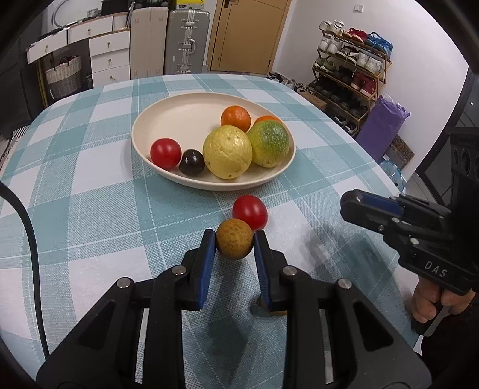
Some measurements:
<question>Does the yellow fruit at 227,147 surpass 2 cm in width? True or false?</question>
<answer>True</answer>
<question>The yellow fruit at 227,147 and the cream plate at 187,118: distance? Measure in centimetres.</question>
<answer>The segment joining the yellow fruit at 227,147 and the cream plate at 187,118 has a length of 12.7 cm.</answer>
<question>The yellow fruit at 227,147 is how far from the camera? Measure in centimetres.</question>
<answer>From the lens, the yellow fruit at 227,147 is about 15.2 cm away.</answer>
